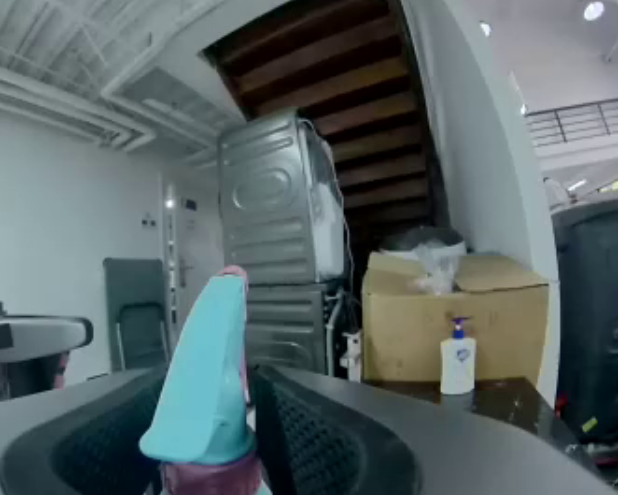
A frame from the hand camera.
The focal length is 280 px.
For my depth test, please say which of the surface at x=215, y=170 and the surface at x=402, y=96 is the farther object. the surface at x=215, y=170
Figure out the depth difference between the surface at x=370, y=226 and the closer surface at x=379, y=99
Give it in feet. 2.9 ft
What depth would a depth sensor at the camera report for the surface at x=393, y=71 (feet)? 5.7 ft
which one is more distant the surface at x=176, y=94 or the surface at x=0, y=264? the surface at x=176, y=94
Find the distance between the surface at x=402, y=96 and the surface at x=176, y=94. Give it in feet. 6.0 ft
